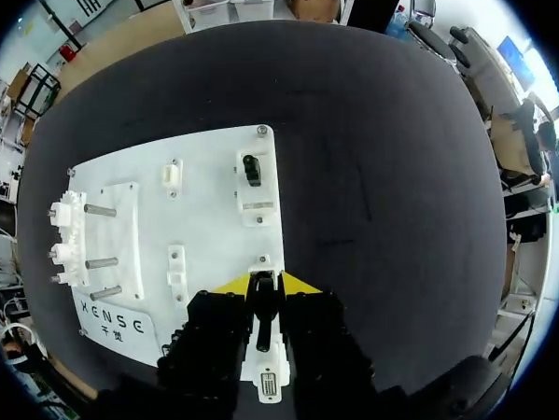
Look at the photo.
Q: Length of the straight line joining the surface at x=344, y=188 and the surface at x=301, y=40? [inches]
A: 8.7
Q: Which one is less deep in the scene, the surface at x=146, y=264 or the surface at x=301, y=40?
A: surface at x=146, y=264
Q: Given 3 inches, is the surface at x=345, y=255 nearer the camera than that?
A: No.
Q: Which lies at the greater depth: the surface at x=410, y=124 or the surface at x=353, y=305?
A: surface at x=410, y=124
